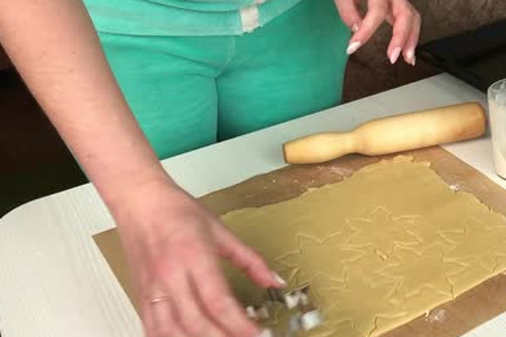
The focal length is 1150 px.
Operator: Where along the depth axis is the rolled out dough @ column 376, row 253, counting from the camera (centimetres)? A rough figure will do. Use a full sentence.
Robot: The z-distance from the camera to the rolled out dough @ column 376, row 253 is 104 cm.
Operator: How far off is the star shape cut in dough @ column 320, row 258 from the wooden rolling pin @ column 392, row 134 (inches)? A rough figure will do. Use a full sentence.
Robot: The distance of the wooden rolling pin @ column 392, row 134 from the star shape cut in dough @ column 320, row 258 is about 8 in.
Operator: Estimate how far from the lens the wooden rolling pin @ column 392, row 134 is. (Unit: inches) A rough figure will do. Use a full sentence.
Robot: From the viewpoint of this photo, the wooden rolling pin @ column 392, row 134 is 46 in away.
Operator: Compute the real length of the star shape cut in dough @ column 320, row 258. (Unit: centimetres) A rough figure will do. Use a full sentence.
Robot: Tip to tip, the star shape cut in dough @ column 320, row 258 measures about 8 cm.
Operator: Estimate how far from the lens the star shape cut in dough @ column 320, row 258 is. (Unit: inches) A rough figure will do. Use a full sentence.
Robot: From the viewpoint of this photo, the star shape cut in dough @ column 320, row 258 is 41 in away.
